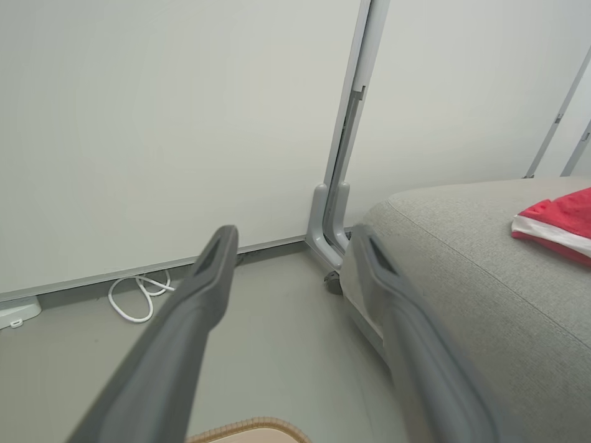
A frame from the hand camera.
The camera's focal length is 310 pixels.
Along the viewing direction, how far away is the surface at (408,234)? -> The depth is 49.5 cm.
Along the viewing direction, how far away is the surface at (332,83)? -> The depth is 67.2 cm.
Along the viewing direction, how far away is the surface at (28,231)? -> The depth is 53.9 cm.
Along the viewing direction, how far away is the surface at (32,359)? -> The depth is 55.0 cm.
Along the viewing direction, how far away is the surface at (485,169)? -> The depth is 114.5 cm.
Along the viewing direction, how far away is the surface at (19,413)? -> The depth is 47.1 cm.
